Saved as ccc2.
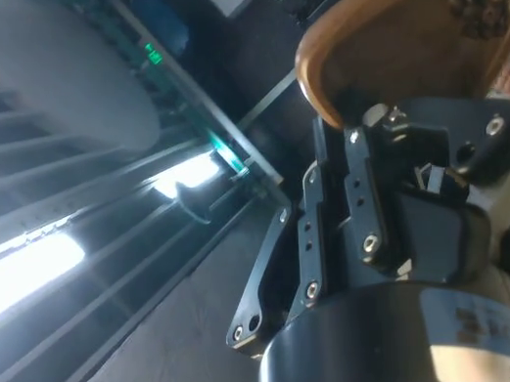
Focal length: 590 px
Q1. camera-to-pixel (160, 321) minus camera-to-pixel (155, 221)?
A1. -0.59 m.

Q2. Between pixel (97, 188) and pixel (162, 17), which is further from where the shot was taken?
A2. Pixel (162, 17).

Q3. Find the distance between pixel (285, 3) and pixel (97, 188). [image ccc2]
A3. 2.10 m.

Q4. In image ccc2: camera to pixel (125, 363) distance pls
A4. 2.40 m.

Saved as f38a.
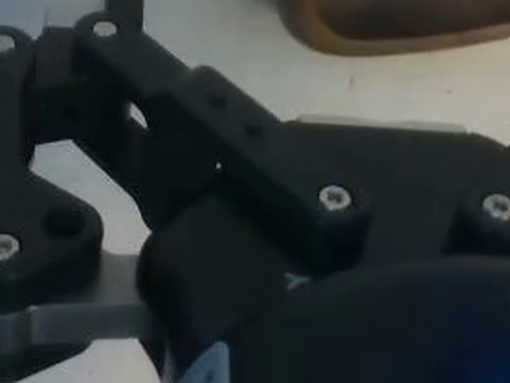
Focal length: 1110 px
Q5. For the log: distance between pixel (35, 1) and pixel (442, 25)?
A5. 0.11 m.

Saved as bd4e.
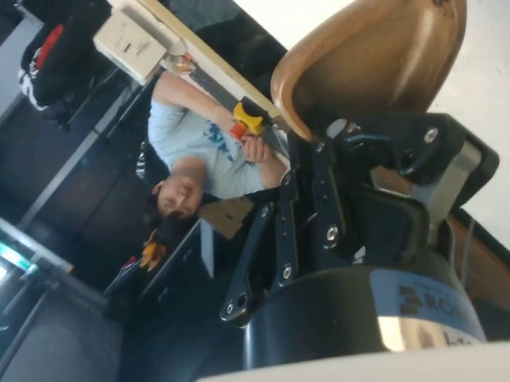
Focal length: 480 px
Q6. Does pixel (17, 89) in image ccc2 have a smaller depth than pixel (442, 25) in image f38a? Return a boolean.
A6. False

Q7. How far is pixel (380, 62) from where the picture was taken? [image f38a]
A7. 0.32 m.

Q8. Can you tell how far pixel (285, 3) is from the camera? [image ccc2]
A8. 4.28 m.

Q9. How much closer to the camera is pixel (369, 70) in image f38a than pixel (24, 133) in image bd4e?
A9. 3.86 m.

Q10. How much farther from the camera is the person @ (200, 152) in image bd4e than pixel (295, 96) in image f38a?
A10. 1.55 m.

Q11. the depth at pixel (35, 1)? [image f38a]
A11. 0.29 m.

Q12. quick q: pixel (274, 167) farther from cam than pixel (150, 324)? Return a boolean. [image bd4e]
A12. False

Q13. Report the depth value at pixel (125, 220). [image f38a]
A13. 0.35 m.

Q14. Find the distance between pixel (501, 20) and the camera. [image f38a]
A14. 0.30 m.

